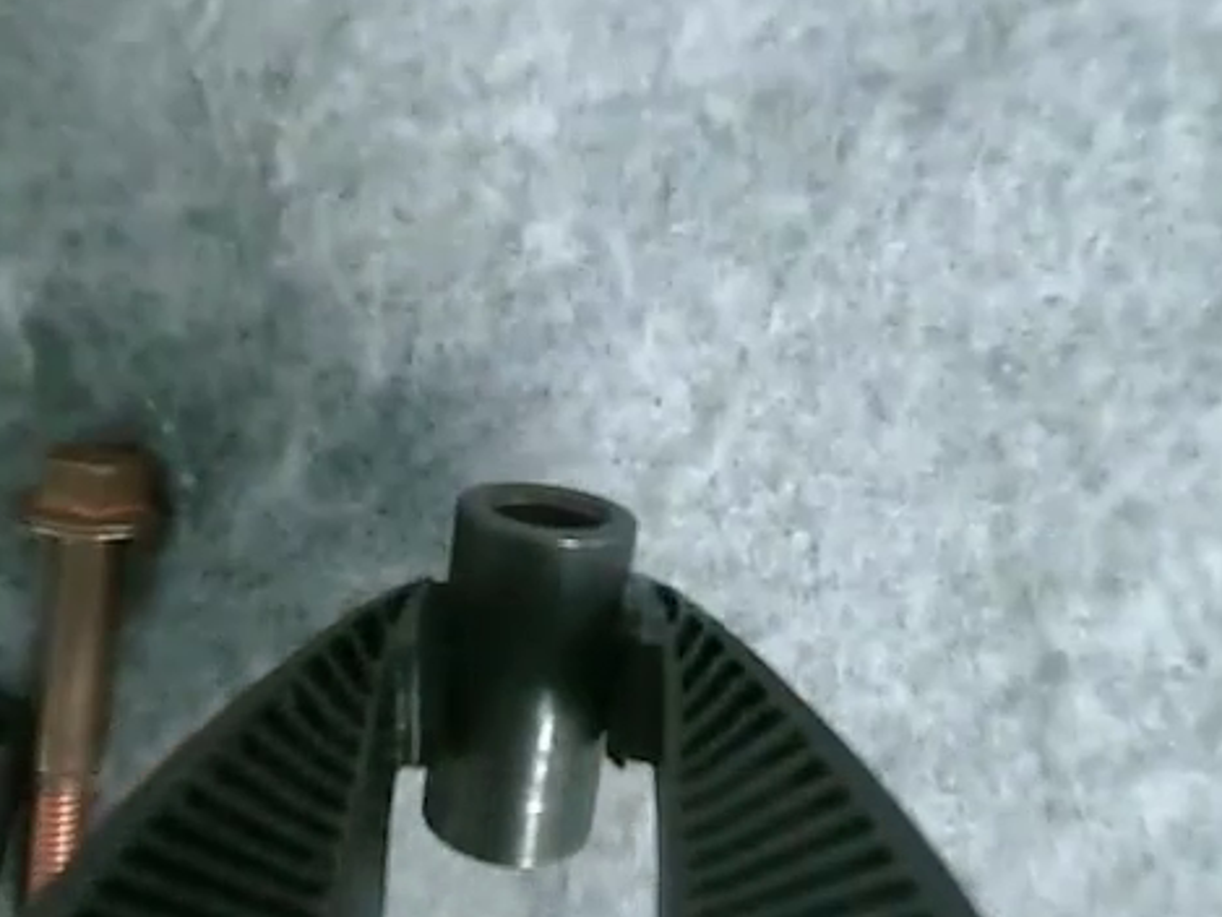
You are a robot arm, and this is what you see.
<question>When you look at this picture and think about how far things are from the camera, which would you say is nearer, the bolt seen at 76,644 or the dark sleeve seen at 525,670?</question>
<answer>the dark sleeve</answer>
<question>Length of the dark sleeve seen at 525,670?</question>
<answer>0.037 m</answer>
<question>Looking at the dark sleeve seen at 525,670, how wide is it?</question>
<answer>0.019 m</answer>
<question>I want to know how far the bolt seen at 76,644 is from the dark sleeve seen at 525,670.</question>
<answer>0.081 m</answer>
